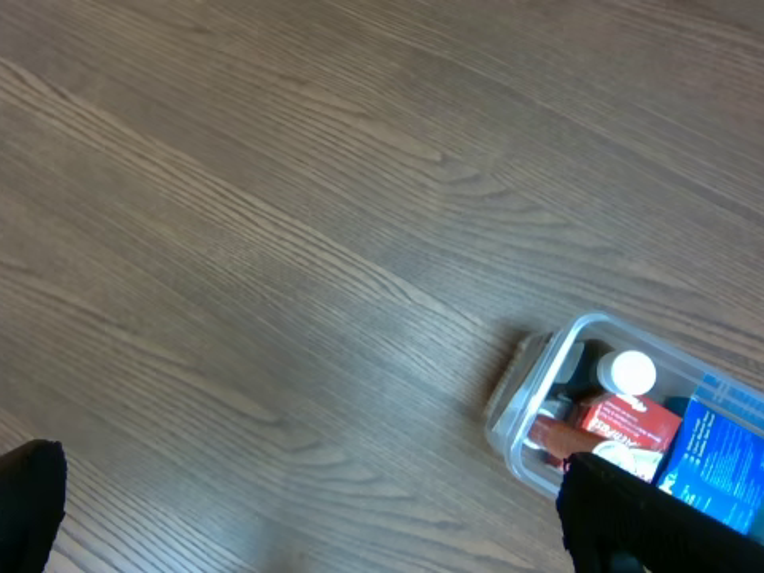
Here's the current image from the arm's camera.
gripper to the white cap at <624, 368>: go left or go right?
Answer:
Right, no doubt.
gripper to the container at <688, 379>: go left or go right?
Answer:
Right, no doubt.
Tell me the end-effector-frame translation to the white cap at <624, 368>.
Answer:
Move 20.8 centimeters right, 12.5 centimeters down and 21.2 centimeters forward.
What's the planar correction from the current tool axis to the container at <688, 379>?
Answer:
The alignment correction needed for the container at <688, 379> in the end effector's frame is 27.7 centimeters right and 15.4 centimeters down.
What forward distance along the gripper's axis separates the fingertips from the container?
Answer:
23.9 centimeters ahead.
